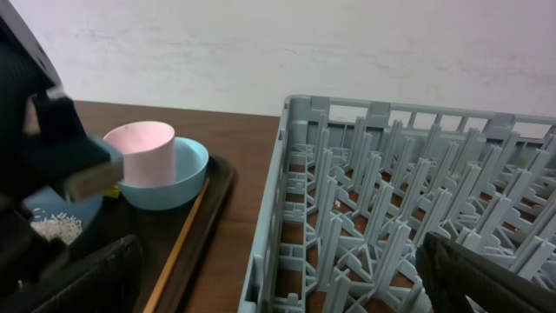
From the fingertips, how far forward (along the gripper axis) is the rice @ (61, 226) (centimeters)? 17.3 centimeters
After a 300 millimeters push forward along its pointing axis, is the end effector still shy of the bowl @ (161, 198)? no
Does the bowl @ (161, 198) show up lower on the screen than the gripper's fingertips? no
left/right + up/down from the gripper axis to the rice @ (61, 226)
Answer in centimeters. left: 23.7 centimeters, down: 12.8 centimeters
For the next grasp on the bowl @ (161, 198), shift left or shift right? left
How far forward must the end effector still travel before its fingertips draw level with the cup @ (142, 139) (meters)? 0.252 meters
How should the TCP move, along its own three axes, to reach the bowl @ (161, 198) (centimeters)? left: 13.4 centimeters, down: 11.0 centimeters, forward: 20.3 centimeters
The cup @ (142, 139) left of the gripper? yes
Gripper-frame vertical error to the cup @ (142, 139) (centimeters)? down: 5.6 centimeters
